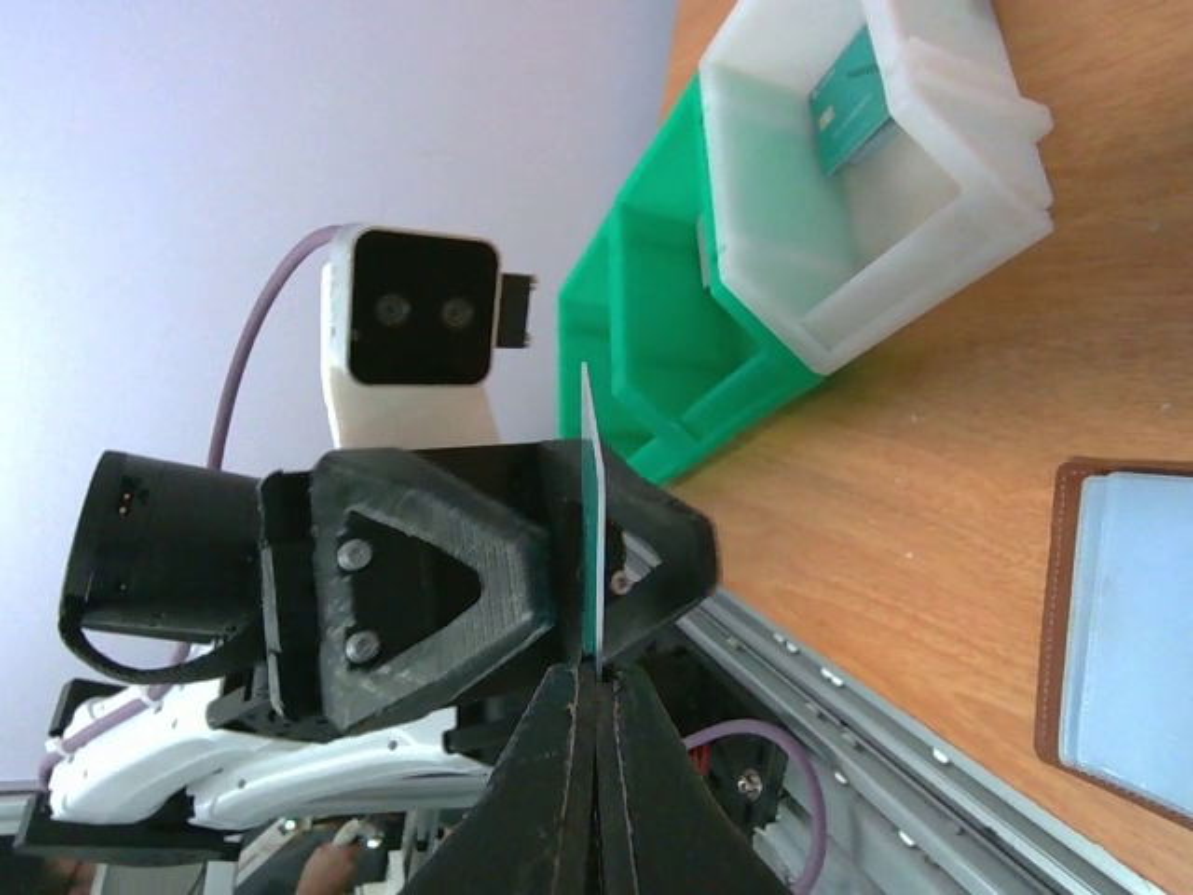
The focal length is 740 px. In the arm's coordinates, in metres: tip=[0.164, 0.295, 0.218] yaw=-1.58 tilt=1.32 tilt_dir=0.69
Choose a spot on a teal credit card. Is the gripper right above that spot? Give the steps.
Teal credit card: pixel (847, 103)
Going straight down, the gripper lands: right of the image
Offset right in the image: about -0.117 m
Offset up in the image: about 0.290 m
Image right, in the arm's axes = (cos(yaw), sin(yaw)) = (cos(-1.58), sin(-1.58)) = (-0.009, -1.000)
Image up, in the arm's axes = (-sin(yaw), cos(yaw)) = (1.000, -0.009)
Move = offset right * image right + offset up * image up = -0.117 * (-0.009, -1.000) + 0.290 * (1.000, -0.009) = (0.291, 0.114) m
Target = tip + move = (0.164, 0.295) + (0.291, 0.114) = (0.455, 0.409) m
Distance to move = sqrt(0.291^2 + 0.114^2) = 0.313 m
Lined up (within 0.02 m)? 0.313 >= 0.02, so no
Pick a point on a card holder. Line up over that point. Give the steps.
Card holder: pixel (1070, 476)
Going straight down, the gripper lands: right of the image
Offset right in the image: about -0.069 m
Offset up in the image: about 0.080 m
Image right, in the arm's axes = (cos(yaw), sin(yaw)) = (cos(-1.58), sin(-1.58)) = (-0.009, -1.000)
Image up, in the arm's axes = (-sin(yaw), cos(yaw)) = (1.000, -0.009)
Move = offset right * image right + offset up * image up = -0.069 * (-0.009, -1.000) + 0.080 * (1.000, -0.009) = (0.081, 0.068) m
Target = tip + move = (0.164, 0.295) + (0.081, 0.068) = (0.245, 0.363) m
Distance to move = sqrt(0.081^2 + 0.068^2) = 0.106 m
Already lined up (within 0.02 m)? 0.106 >= 0.02, so no
